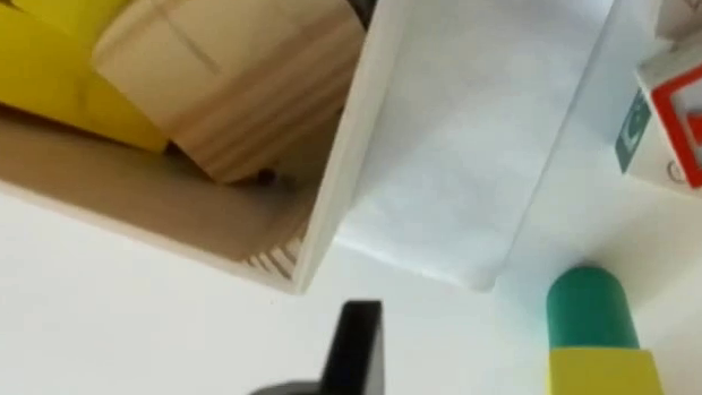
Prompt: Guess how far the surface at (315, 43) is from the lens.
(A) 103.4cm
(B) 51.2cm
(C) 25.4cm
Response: (C) 25.4cm

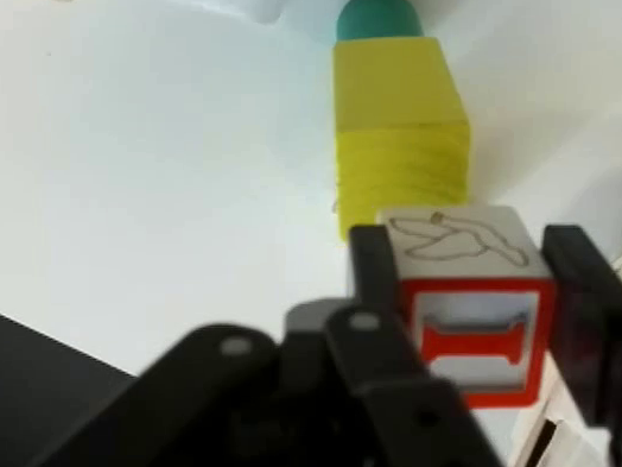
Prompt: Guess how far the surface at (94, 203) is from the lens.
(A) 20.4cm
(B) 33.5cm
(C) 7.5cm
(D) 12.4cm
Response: (B) 33.5cm

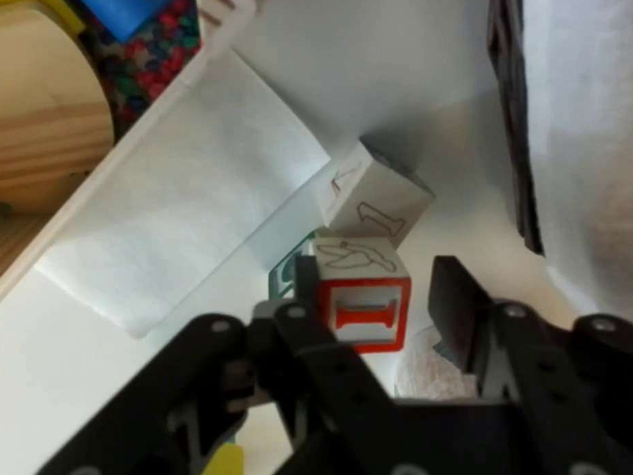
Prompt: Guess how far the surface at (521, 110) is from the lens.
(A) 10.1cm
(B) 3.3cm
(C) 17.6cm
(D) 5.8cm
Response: (C) 17.6cm

